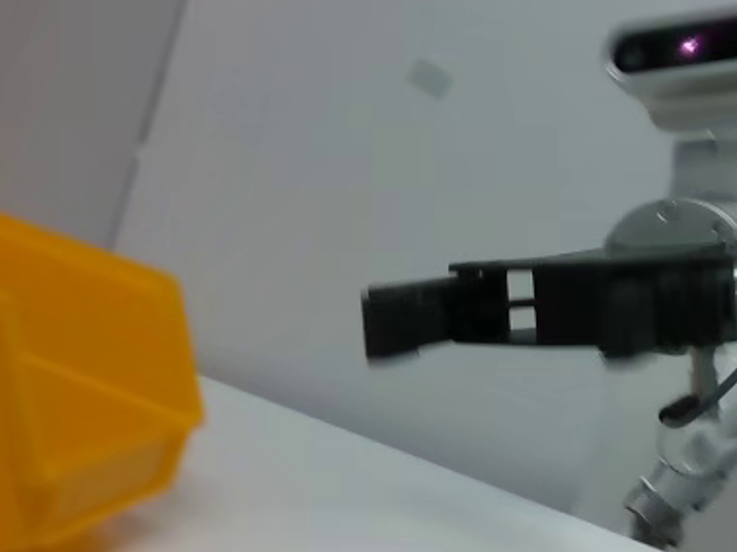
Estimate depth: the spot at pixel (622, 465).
~2609 mm
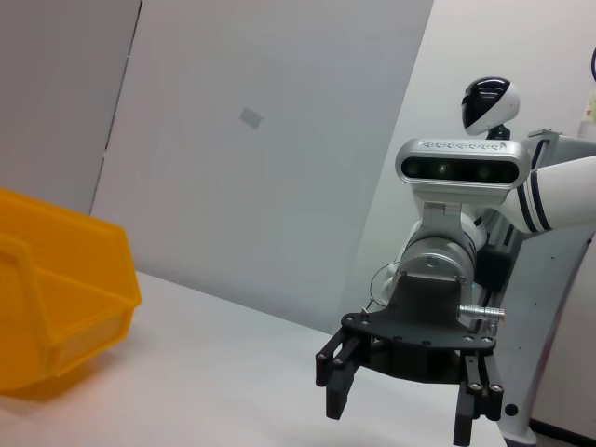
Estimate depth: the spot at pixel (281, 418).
~513 mm
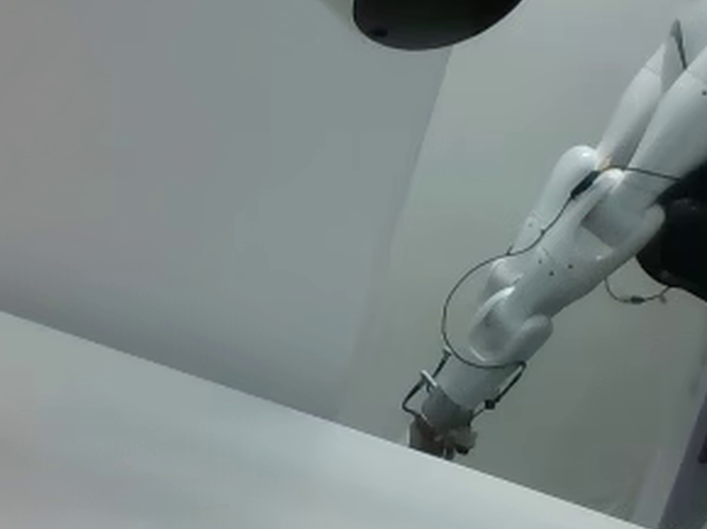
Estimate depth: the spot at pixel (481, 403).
~2040 mm
